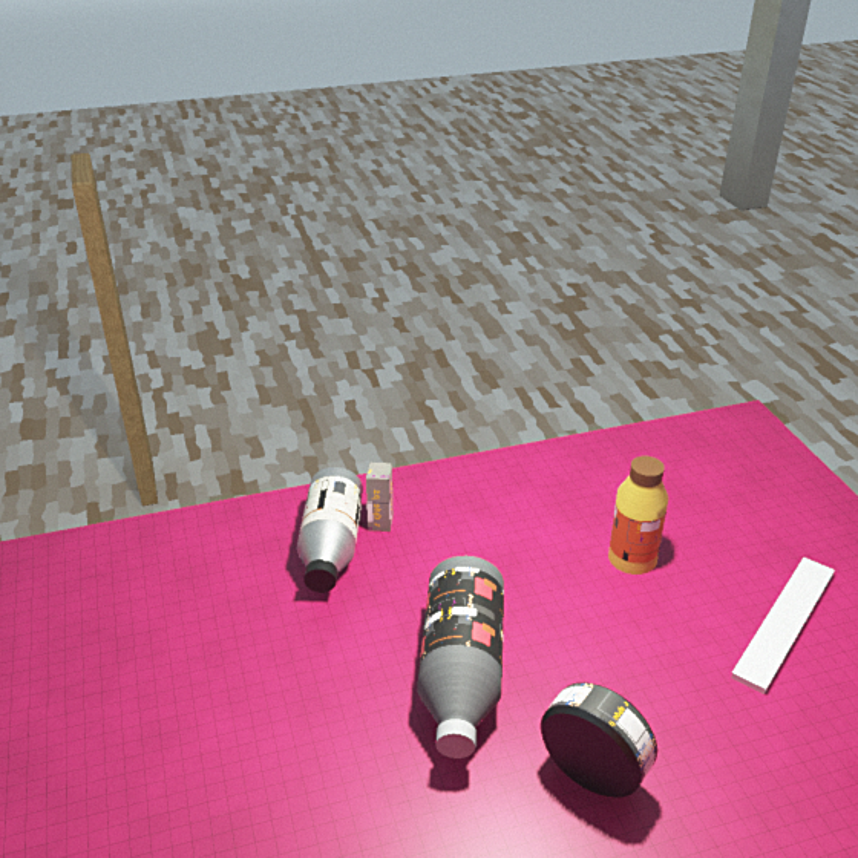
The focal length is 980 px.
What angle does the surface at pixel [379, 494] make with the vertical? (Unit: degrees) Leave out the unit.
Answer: 0
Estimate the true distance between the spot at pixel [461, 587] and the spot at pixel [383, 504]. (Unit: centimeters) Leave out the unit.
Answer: 17
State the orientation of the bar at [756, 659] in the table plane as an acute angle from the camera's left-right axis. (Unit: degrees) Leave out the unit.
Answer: 54
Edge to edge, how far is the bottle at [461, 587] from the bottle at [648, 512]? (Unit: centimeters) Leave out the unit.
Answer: 13
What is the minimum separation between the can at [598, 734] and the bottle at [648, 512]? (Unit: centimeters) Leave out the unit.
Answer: 20
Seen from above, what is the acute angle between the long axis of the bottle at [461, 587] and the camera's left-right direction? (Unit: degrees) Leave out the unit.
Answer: 85
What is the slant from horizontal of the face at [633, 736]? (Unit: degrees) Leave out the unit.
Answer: 42
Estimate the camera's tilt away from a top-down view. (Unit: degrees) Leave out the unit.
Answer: 54
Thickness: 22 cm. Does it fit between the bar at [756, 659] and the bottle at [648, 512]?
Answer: no
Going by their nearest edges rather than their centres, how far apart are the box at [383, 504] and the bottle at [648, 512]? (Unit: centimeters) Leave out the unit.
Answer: 22
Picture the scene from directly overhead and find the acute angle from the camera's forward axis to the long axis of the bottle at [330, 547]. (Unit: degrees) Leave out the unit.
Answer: 2
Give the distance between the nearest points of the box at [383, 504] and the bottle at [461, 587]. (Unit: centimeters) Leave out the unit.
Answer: 11
